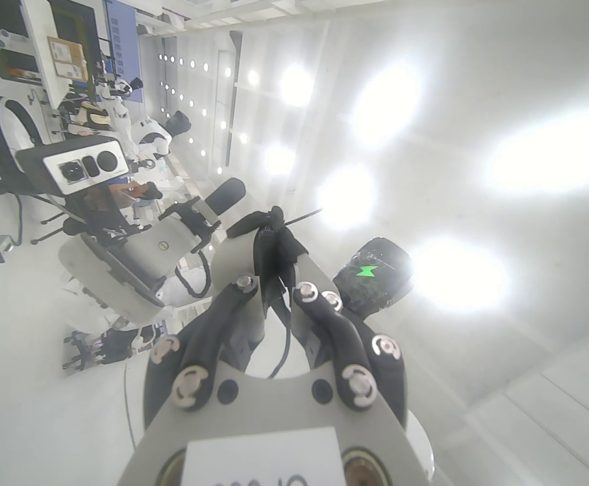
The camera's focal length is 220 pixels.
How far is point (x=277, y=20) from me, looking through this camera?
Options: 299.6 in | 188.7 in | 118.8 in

118.8 in

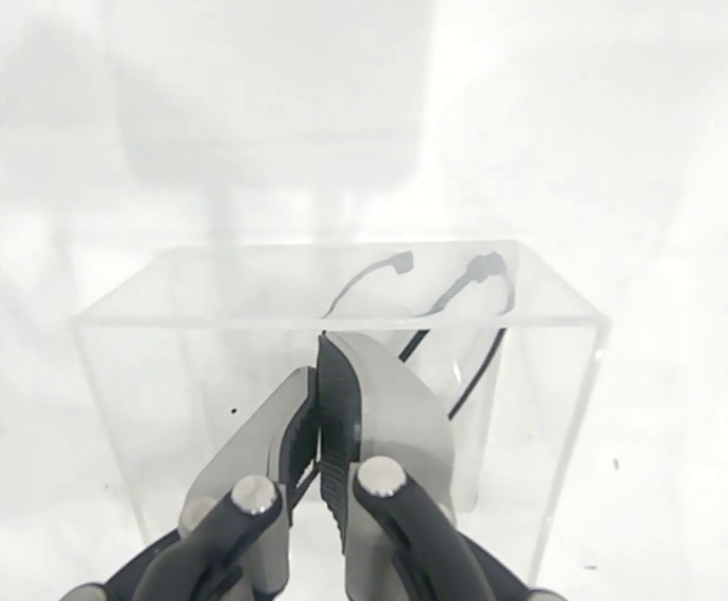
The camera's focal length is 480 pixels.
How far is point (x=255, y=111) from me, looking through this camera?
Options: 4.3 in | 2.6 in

4.3 in

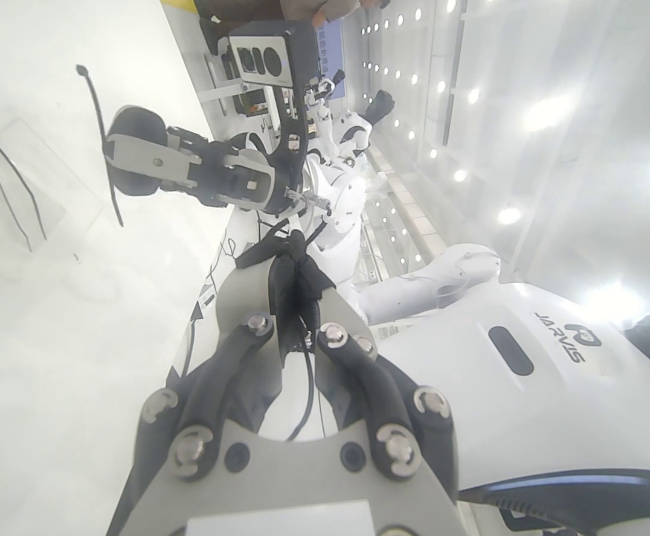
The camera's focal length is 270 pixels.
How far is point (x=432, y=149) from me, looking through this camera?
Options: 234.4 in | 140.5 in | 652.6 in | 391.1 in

234.4 in

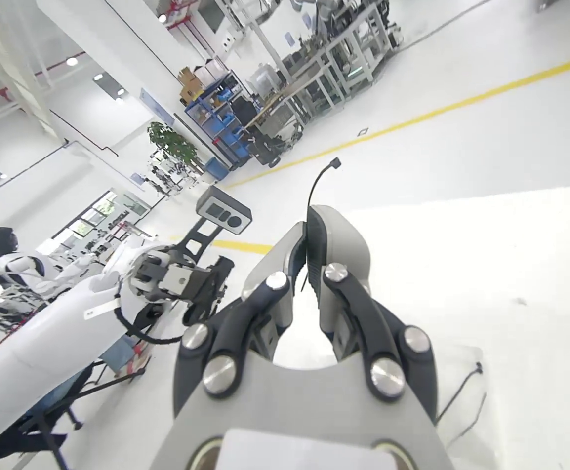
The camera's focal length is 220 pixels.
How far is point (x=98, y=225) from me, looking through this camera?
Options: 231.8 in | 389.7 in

231.8 in

